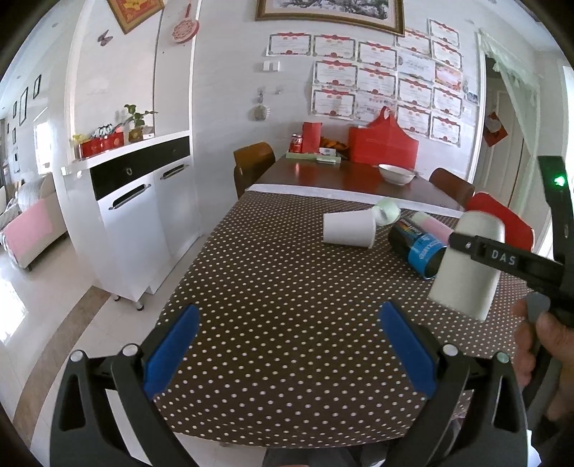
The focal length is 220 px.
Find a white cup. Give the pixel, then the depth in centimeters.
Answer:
(350,227), 37.0 centimeters

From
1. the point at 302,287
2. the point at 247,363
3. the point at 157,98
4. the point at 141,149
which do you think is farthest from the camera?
the point at 157,98

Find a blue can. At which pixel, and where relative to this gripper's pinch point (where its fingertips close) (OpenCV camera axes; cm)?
(418, 247), offset (21.4, -2.0, 18.9)

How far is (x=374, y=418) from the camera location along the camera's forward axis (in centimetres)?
14.7

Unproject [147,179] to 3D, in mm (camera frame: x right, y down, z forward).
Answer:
(-779, -326, 1010)

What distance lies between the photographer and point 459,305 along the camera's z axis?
0.169 meters

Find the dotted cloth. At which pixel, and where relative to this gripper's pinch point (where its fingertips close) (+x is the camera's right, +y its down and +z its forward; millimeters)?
[287,287], offset (-1, 34, 174)

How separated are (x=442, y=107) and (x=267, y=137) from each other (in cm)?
126.8

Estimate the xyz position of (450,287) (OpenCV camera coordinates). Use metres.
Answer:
(0.173, 0.053, 0.185)

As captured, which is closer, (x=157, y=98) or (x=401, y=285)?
(x=401, y=285)

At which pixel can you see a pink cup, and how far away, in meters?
[432, 226], 0.370 meters

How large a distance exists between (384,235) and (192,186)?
1485mm

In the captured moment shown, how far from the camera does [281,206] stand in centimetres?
54.2

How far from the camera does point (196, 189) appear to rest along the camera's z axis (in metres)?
1.613

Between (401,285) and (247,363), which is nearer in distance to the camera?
(247,363)

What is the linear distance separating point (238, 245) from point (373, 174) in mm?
824

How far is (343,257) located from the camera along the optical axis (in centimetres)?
37.0

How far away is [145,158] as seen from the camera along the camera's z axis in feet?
3.112

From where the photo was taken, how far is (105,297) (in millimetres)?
1053

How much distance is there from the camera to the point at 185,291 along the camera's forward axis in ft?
0.906

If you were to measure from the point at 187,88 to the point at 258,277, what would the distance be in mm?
1595
